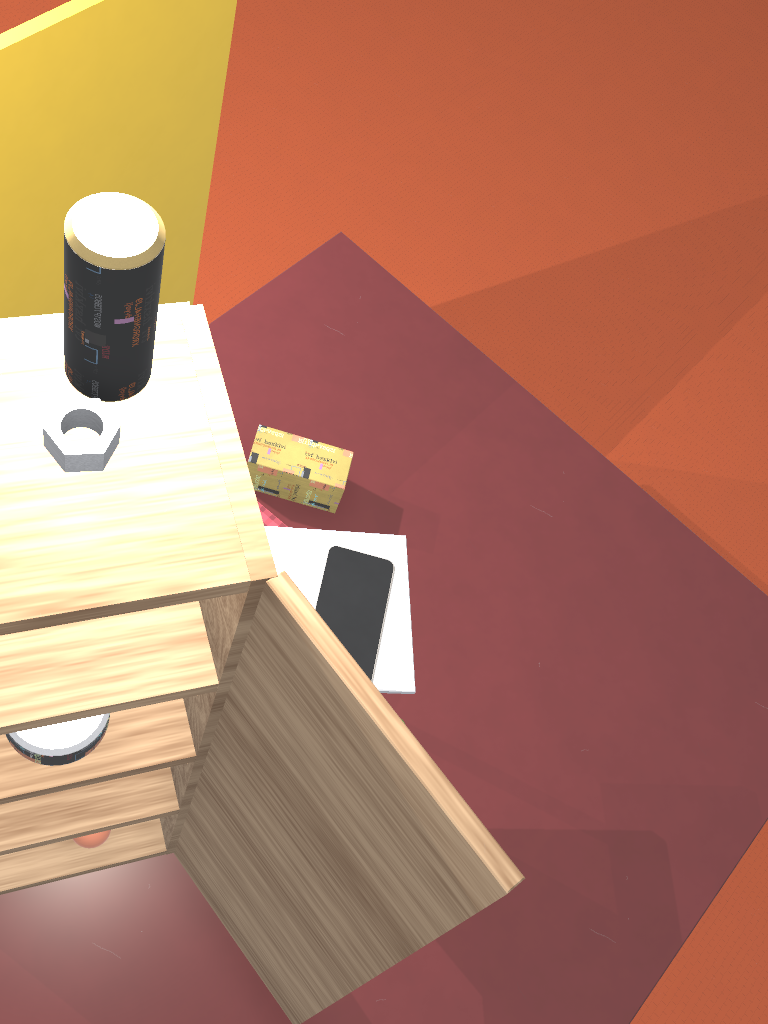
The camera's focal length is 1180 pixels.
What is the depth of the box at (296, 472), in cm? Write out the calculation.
True size: about 8.3 cm
Opposite edges: (289, 499), (306, 438)
Size in the image = sqrt((306 - 289)^2 + (499 - 438)^2) = 63 px
Depth = focal length * true size / size in the image = 1180 * 8.3 / 63 = 155.5 cm
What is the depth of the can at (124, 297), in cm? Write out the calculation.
True size: about 5.2 cm
Opposite edges: (64, 297), (158, 297)
Size in the image = 158 - 64 = 94 px
Depth = focal length * true size / size in the image = 1180 * 5.2 / 94 = 65.3 cm
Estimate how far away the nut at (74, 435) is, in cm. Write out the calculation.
True size: about 4.3 cm
Opposite edges: (43, 435), (119, 435)
Size in the image = 119 - 43 = 76 px
Depth = focal length * true size / size in the image = 1180 * 4.3 / 76 = 66.8 cm
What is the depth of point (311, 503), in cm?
153.8
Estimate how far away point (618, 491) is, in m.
1.674
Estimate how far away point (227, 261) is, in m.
2.714
